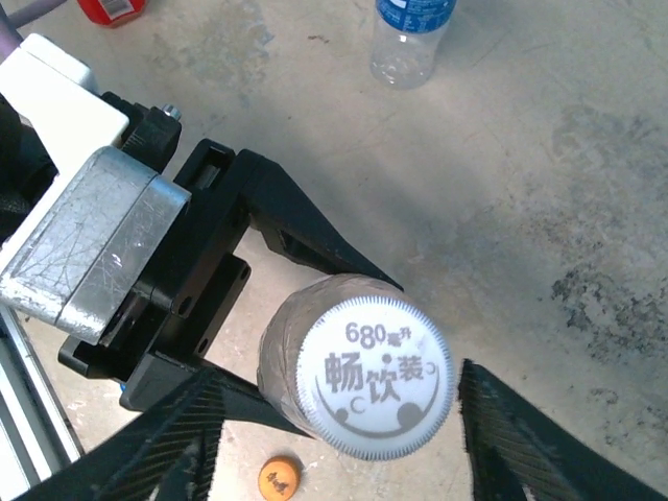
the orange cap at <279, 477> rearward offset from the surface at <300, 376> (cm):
21.8
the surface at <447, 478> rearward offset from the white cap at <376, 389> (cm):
22.6
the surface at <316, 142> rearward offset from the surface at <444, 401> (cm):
30.4
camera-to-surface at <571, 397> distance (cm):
31.7
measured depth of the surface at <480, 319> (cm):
33.5
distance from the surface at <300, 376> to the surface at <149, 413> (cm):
2.7
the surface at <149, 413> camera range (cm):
7.0
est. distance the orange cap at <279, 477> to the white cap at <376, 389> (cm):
26.5
